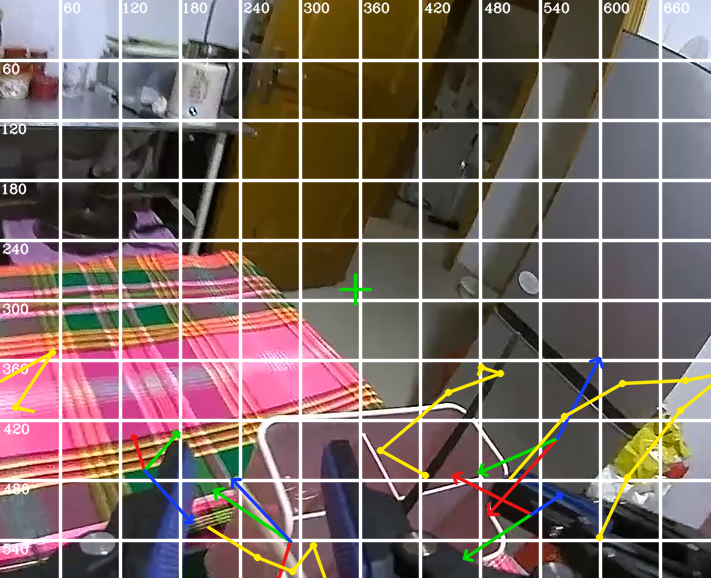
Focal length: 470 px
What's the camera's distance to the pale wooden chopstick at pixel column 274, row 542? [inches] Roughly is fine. Around 7 inches
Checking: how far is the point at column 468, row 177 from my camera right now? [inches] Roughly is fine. Around 159 inches
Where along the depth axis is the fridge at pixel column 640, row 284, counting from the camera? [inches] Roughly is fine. Around 35 inches
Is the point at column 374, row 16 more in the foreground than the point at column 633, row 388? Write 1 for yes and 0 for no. 0
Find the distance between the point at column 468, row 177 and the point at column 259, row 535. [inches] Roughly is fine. Around 163 inches
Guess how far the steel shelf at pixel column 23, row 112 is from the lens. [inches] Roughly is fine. Around 35 inches
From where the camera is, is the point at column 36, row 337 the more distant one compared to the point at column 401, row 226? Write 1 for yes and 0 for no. 0
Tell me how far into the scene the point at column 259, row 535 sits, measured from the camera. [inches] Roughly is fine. Around 8 inches
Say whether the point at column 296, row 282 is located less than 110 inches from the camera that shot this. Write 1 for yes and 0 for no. 1
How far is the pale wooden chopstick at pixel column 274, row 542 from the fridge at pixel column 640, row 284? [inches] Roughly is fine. Around 39 inches
